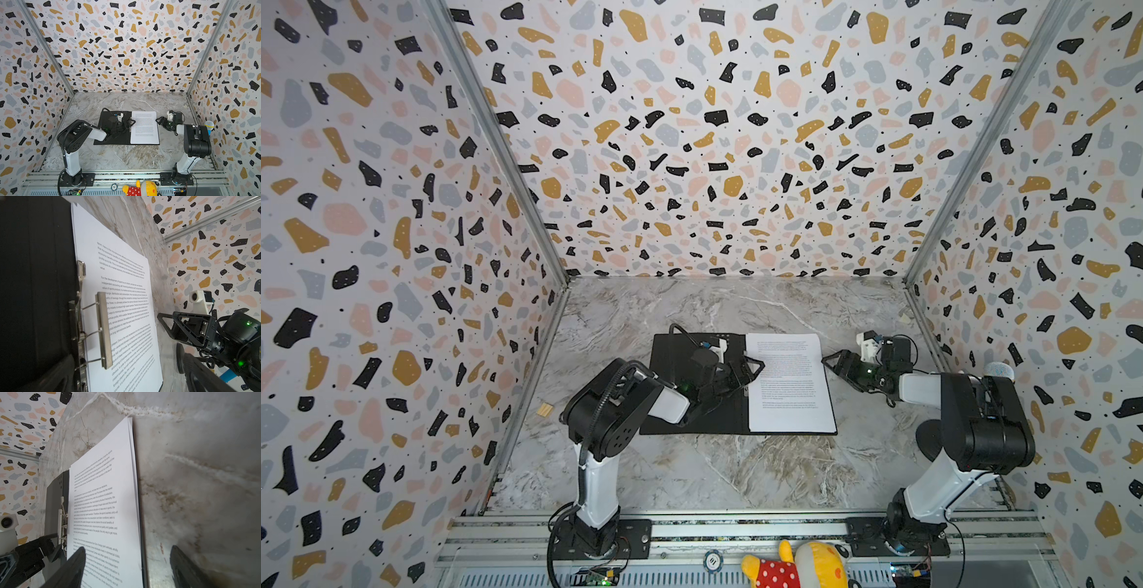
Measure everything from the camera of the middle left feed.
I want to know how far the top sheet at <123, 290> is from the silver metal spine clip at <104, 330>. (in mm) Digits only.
93
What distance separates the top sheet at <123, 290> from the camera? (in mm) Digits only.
187
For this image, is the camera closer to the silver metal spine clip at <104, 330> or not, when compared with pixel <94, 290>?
yes
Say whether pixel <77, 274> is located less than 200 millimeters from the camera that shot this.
yes
